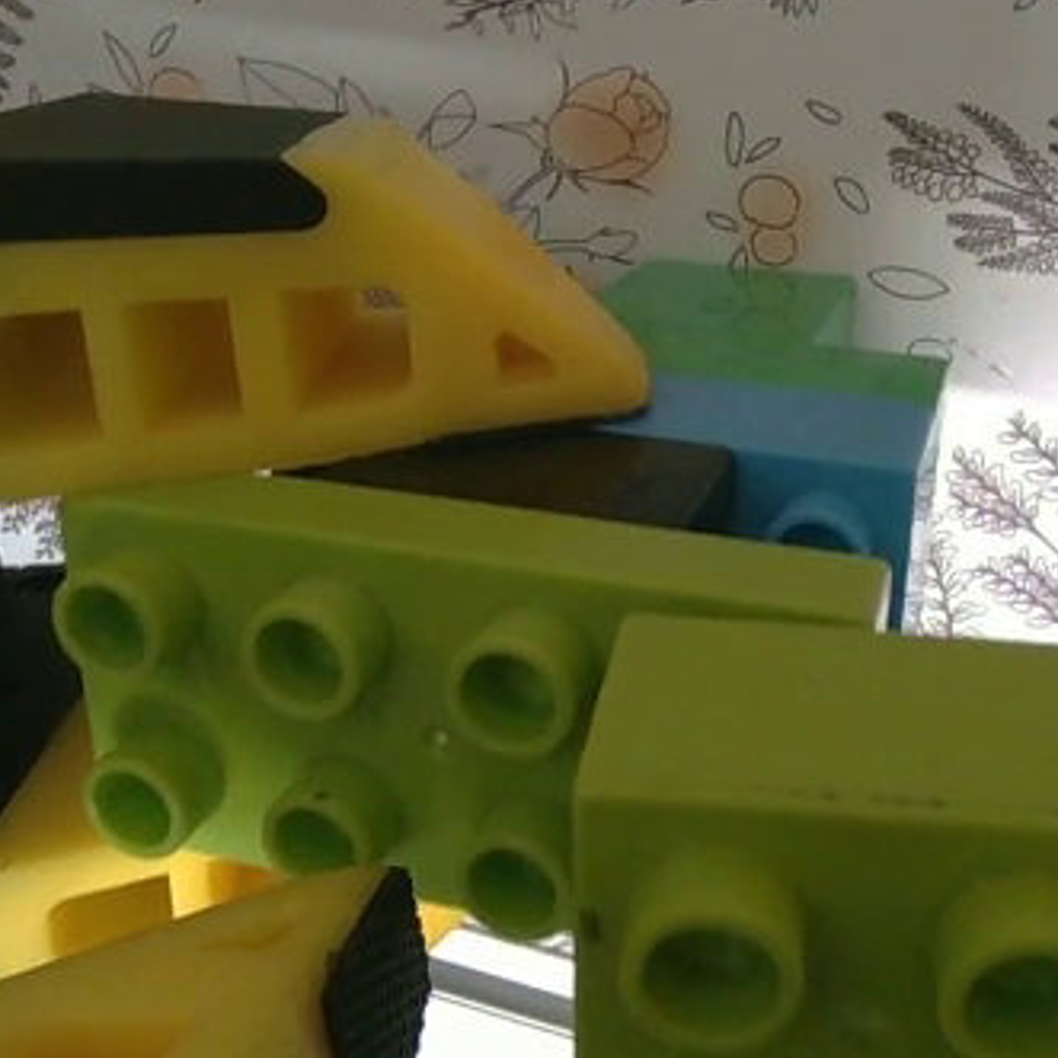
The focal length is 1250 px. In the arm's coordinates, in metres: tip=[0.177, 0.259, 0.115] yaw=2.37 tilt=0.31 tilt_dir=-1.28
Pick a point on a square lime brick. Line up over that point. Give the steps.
Square lime brick: pixel (880, 861)
Spot straight below the gripper: (731, 918)
Error right in the picture: about 0.013 m
Error up in the picture: about 0.021 m
Picture right, in the arm's axes = (cos(yaw), sin(yaw)) = (cos(2.37), sin(2.37)) = (-0.717, 0.697)
Picture up, in the arm's axes = (-sin(yaw), cos(yaw)) = (-0.697, -0.717)
Move = error right * picture right + error up * picture up = 0.013 * (-0.717, 0.697) + 0.021 * (-0.697, -0.717) = (-0.024, -0.006) m
Goal = tip + move = (0.177, 0.259) + (-0.024, -0.006) = (0.153, 0.253) m
Length of the move = sqrt((-0.024)^2 + (-0.006)^2) = 0.025 m
Already lined up (within 0.02 m)? 0.025 >= 0.02, so no
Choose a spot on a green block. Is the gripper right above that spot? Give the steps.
Green block: pixel (420, 672)
Spot straight below the gripper: (731, 918)
Error right in the picture: about -0.022 m
Error up in the picture: about 0.019 m
Picture right, in the arm's axes = (cos(yaw), sin(yaw)) = (cos(2.37), sin(2.37)) = (-0.717, 0.697)
Picture up, in the arm's axes = (-sin(yaw), cos(yaw)) = (-0.697, -0.717)
Move = error right * picture right + error up * picture up = -0.022 * (-0.717, 0.697) + 0.019 * (-0.697, -0.717) = (0.003, -0.029) m
Goal = tip + move = (0.177, 0.259) + (0.003, -0.029) = (0.180, 0.230) m
Length of the move = sqrt(0.003^2 + (-0.029)^2) = 0.029 m
Lined up (within 0.02 m)? 0.029 >= 0.02, so no
